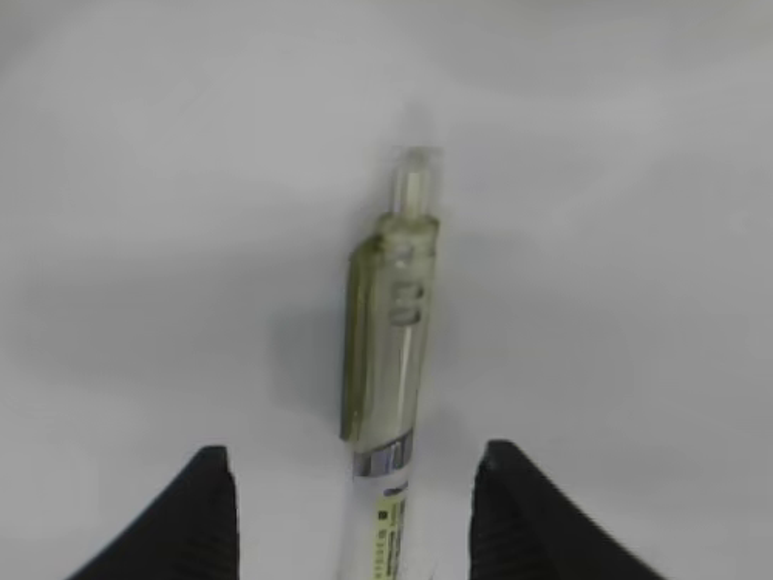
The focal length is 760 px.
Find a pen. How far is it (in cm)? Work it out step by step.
Position in the image: (385, 430)
Edges: (341, 422), (413, 430)
Apparent span = √((413 - 341)² + (430 - 422)²) = 72 px
Actual span ≈ 1.4 cm
Distance = focal length · actual span / apparent span = 760 · 1.4 / 72 = 14.8 cm
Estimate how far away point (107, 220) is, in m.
0.15
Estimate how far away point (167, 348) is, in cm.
15.4
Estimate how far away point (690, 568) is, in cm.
15.7
